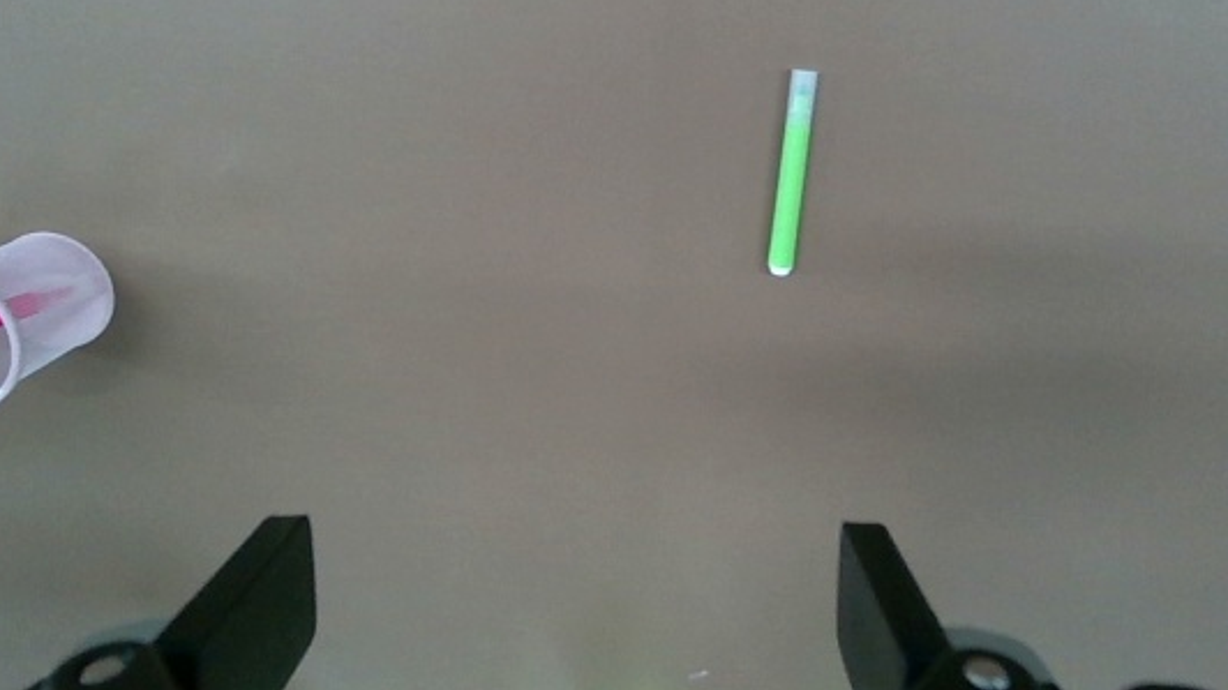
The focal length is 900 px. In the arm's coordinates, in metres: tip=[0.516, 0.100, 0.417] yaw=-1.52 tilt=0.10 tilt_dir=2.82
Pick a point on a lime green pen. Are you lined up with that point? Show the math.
Lime green pen: at (806, 79)
Going straight down, the gripper lands at: (644, 176)
Error right in the image ≈ 0.100 m
Error up in the image ≈ 0.061 m
Image right, in the arm's axes = (cos(yaw), sin(yaw)) = (cos(-1.52), sin(-1.52)) = (0.051, -0.999)
Image up, in the arm's axes = (-sin(yaw), cos(yaw)) = (0.999, 0.051)
Move = error right * image right + error up * image up = 0.100 * (0.051, -0.999) + 0.061 * (0.999, 0.051) = (0.066, -0.097) m
Goal = tip + move = (0.516, 0.100) + (0.066, -0.097) = (0.582, 0.003) m
Distance to move = sqrt(0.066^2 + (-0.097)^2) = 0.117 m
Lined up (within 0.02 m)? 0.117 >= 0.02, so no
